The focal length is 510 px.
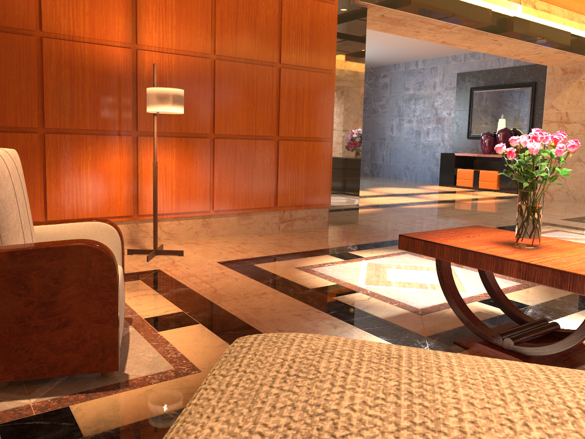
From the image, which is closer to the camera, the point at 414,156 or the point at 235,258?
the point at 235,258

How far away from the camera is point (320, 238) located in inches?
217

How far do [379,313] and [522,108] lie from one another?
10559 mm

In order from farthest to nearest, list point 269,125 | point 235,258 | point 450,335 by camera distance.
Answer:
point 269,125 → point 235,258 → point 450,335

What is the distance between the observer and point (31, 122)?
14.0ft

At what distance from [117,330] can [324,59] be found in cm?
454

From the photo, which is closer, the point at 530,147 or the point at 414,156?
the point at 530,147

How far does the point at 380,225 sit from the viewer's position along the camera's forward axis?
6.49m

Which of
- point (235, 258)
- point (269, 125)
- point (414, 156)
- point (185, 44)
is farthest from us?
point (414, 156)

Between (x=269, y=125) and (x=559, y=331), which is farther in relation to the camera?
(x=269, y=125)

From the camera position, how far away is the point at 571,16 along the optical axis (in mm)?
9006

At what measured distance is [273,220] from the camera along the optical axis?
584 cm

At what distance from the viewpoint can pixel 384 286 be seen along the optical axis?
12.2 ft

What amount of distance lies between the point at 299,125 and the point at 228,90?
3.19ft

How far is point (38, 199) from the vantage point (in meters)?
4.36

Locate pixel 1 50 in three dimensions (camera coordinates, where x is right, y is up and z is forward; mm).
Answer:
(-2349, 1199, 4086)

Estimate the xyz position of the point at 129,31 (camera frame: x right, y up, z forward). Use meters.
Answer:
(-1.49, 1.54, 4.65)

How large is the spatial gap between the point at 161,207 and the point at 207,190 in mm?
514

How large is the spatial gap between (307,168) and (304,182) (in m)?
0.17

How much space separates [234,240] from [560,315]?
3108 millimetres

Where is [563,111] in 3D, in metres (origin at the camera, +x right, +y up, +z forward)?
(5.47, 1.78, 10.21)

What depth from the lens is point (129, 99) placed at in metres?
4.71

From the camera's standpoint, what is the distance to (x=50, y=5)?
425 cm
